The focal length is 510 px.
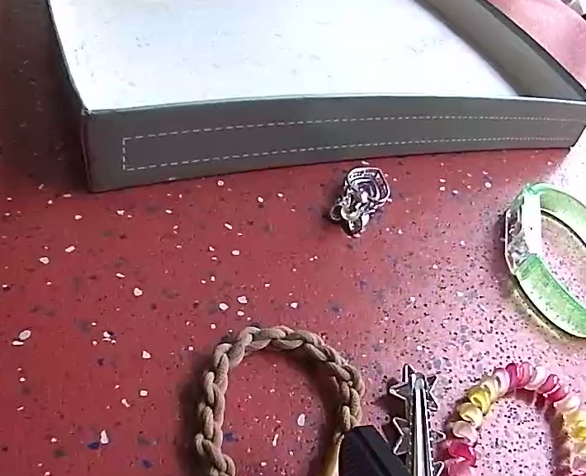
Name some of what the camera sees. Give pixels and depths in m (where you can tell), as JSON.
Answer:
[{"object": "pink-yellow bead bracelet", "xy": [577, 439]}, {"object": "silver hair pin", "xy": [418, 418], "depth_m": 0.145}, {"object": "grey tray", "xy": [311, 138], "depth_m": 0.197}, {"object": "green bangle", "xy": [567, 261]}, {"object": "braided brown band", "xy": [212, 435]}]

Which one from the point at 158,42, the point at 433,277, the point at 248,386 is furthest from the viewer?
the point at 158,42

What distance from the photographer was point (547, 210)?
0.780 feet

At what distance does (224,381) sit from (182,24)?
8.16 inches

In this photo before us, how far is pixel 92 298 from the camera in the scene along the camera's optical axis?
14.9 cm

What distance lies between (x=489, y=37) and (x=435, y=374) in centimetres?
27.6

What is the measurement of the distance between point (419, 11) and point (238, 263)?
289mm

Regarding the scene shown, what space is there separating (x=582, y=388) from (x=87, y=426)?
0.606ft

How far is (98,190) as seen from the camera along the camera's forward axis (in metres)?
0.174

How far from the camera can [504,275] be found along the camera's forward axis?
0.664 ft

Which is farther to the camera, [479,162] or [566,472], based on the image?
[479,162]

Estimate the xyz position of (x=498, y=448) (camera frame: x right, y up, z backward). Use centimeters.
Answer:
(7.4, -6.6, -15.2)

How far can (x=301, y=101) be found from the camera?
178 millimetres

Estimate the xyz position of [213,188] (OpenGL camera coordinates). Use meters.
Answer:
(-0.030, 0.019, -0.190)

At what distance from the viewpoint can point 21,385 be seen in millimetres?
125

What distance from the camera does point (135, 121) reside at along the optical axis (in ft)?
0.512

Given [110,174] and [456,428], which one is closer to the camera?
[456,428]

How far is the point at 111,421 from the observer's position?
0.415 ft
